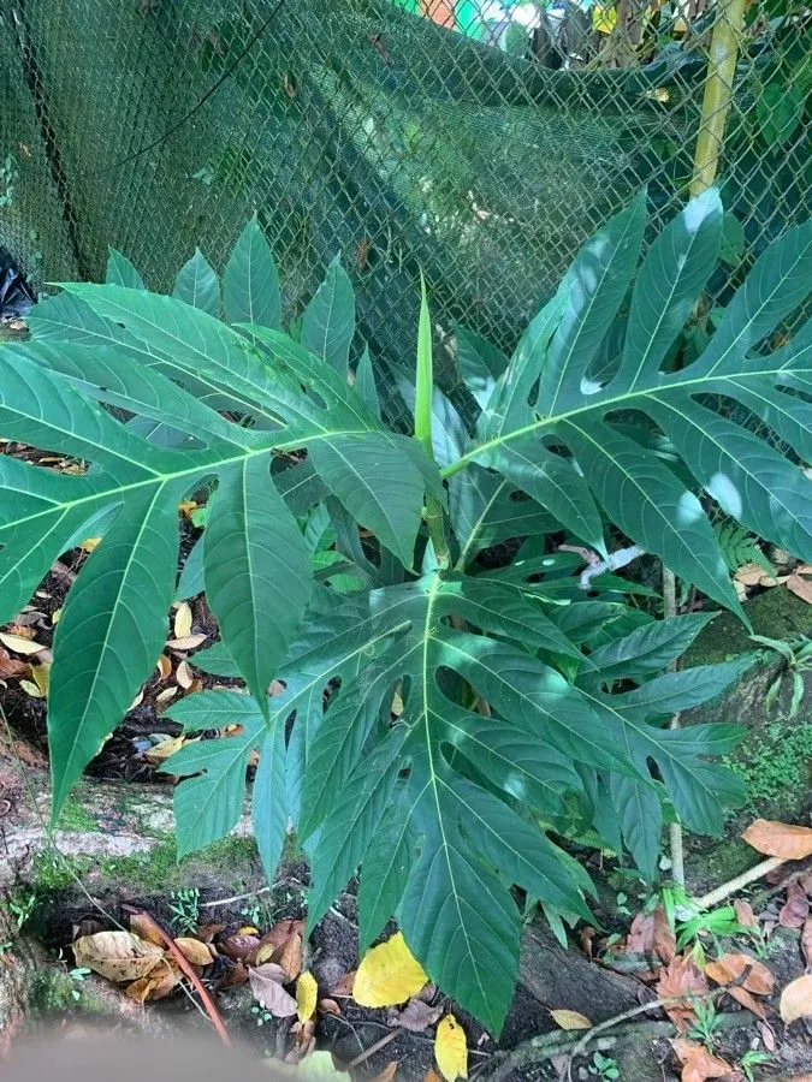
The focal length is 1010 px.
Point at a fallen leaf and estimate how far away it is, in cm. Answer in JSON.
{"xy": [117, 955], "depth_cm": 137.1}
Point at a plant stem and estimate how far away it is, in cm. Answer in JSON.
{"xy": [427, 422], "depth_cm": 108.5}
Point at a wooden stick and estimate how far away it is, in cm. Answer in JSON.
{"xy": [185, 971], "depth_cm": 135.6}
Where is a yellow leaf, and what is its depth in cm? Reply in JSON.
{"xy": [387, 975], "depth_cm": 133.5}
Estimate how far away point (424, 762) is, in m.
1.047
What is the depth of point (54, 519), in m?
0.825
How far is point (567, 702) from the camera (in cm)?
102.4
